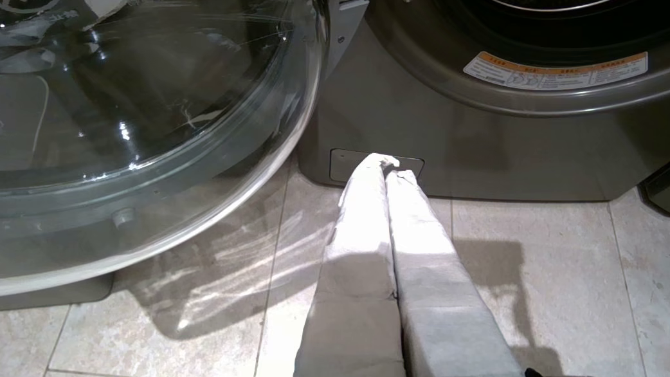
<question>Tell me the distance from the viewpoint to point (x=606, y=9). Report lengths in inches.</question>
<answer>Depth: 22 in.</answer>
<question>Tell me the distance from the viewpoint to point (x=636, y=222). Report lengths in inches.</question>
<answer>Depth: 32 in.</answer>
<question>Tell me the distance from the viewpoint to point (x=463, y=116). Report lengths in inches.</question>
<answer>Depth: 24 in.</answer>
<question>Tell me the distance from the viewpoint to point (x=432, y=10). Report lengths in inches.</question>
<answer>Depth: 19 in.</answer>
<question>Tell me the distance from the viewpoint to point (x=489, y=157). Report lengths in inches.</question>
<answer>Depth: 27 in.</answer>
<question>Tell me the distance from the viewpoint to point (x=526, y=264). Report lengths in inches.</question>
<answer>Depth: 31 in.</answer>
